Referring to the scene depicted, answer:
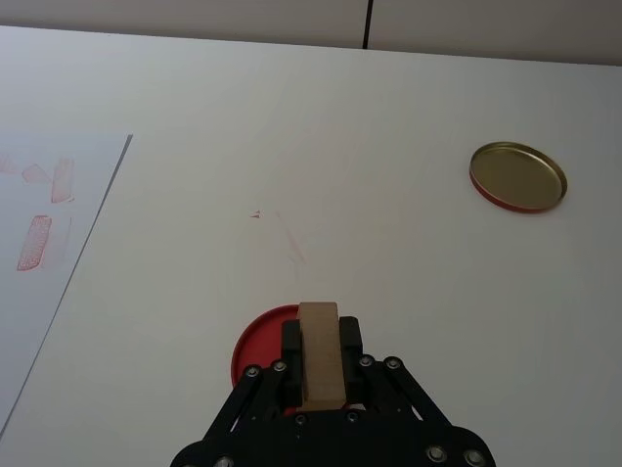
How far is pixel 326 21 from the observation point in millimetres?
363

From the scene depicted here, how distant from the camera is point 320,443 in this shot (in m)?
0.105

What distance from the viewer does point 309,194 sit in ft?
0.895

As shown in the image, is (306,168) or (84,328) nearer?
(84,328)

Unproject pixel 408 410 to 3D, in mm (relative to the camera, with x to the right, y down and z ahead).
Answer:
(32, 59, 127)

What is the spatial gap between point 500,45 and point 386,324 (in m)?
0.302

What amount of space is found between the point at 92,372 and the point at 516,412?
0.243m

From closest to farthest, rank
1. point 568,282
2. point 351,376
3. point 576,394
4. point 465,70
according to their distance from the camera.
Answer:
point 351,376 < point 576,394 < point 568,282 < point 465,70

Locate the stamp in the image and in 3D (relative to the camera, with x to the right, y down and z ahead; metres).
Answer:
(320, 363), at (0.004, 0.054, 0.159)

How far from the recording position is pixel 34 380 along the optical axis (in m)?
0.216

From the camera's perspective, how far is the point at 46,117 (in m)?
0.290

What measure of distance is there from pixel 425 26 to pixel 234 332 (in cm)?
32.4

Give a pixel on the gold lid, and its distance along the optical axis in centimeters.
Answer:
(516,174), 28.4 centimeters

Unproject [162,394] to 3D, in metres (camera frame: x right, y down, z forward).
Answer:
(-0.083, 0.090, 0.215)

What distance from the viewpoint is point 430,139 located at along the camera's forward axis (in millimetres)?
292

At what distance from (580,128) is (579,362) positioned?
0.598 feet

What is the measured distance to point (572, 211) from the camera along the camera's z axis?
0.275 meters

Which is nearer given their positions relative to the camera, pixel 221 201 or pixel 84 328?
pixel 84 328

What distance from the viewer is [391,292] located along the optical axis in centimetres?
24.8
